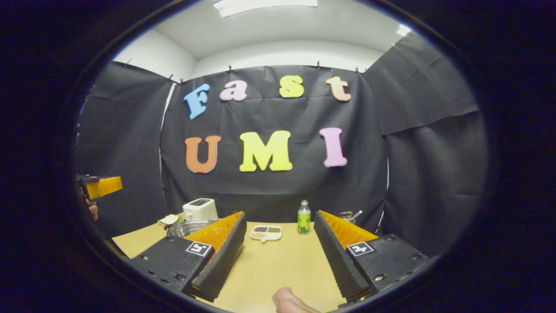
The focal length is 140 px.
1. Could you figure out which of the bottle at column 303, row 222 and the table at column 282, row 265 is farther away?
Of the bottle at column 303, row 222 and the table at column 282, row 265, the camera is farther from the bottle.
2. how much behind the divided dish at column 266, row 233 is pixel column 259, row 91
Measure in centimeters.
The range offset of pixel column 259, row 91 beyond the divided dish at column 266, row 233 is 35.9 cm.
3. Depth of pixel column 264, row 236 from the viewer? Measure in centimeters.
Pixel column 264, row 236 has a depth from the camera of 57.6 cm.
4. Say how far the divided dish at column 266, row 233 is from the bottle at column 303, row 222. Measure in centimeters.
The distance from the divided dish at column 266, row 233 to the bottle at column 303, row 222 is 19.7 cm.
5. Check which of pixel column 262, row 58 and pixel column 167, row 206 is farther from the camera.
Comparing pixel column 262, row 58 with pixel column 167, row 206, the object at greater depth is pixel column 262, row 58.
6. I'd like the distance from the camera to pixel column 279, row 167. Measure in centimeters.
The z-distance from the camera to pixel column 279, row 167 is 92.2 cm.
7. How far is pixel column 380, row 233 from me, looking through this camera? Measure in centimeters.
From the lens, pixel column 380, row 233 is about 81.3 cm away.
